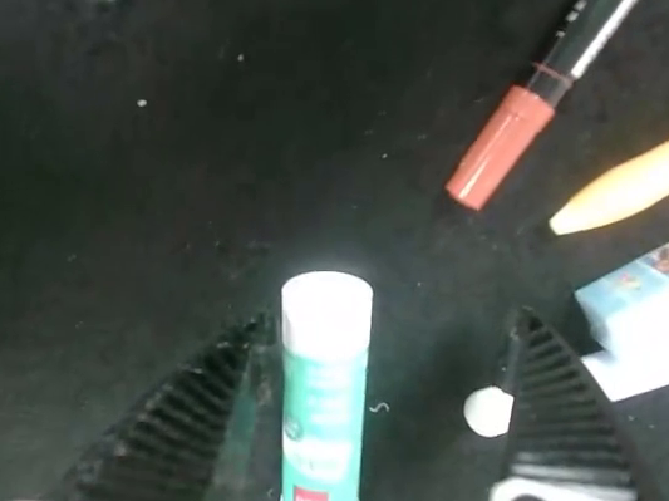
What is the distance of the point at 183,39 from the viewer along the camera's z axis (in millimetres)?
114

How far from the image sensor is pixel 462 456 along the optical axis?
0.513ft

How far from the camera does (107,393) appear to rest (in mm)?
141

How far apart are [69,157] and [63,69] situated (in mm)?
18

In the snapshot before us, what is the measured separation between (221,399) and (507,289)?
75 mm

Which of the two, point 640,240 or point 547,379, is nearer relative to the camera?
point 547,379

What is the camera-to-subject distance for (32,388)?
0.454 ft

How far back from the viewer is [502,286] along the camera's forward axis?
13.9cm

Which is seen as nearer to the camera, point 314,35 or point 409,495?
point 314,35

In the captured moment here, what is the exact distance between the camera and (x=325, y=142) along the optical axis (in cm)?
12.3

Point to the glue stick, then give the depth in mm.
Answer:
(326, 399), 125 mm

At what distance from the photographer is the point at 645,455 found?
16.2 cm

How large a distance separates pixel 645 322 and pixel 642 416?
0.132ft

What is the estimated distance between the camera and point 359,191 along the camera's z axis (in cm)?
12.8

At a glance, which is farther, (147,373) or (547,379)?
(147,373)

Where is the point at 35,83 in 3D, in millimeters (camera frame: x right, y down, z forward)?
(-60, -33, 115)

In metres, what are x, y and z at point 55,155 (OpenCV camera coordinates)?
(-0.058, -0.020, 0.120)

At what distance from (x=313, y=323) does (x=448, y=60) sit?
0.061m
